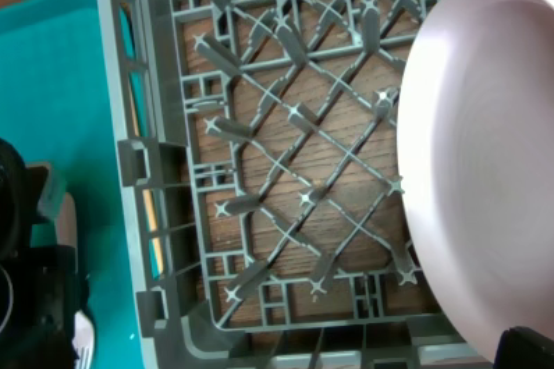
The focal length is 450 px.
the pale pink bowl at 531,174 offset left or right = 117 mm to the right
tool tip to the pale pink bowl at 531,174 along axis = 127 mm
